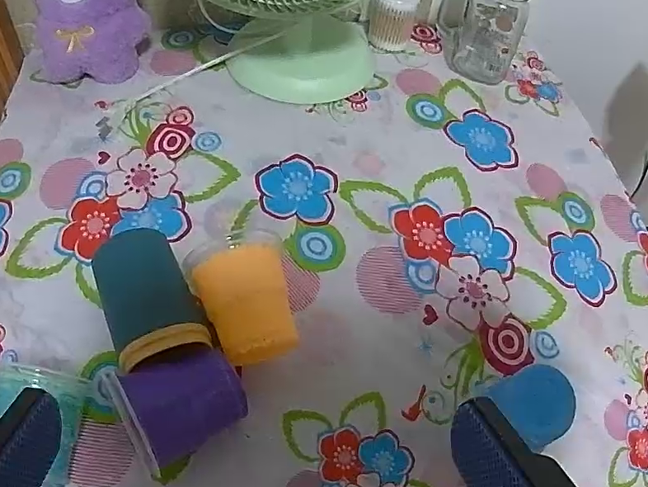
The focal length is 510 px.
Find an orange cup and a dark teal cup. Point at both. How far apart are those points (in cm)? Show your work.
Orange cup: at (246, 300), depth: about 34.1 cm
Dark teal cup: at (143, 292), depth: about 34.8 cm
Difference in the image plane: about 7.2 cm
Depth difference = 34.8 - 34.1 = 0.7 cm
Total distance = sqrt(difference in the image plane^2 + depth difference^2) = sqrt(7.2^2 + 0.7^2) = 7.2 cm
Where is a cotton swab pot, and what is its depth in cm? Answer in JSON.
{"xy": [390, 17], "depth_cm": 54.9}
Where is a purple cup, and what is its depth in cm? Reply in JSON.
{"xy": [184, 408], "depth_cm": 29.7}
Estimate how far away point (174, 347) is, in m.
0.343
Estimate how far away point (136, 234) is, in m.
0.379
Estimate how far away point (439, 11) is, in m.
0.610
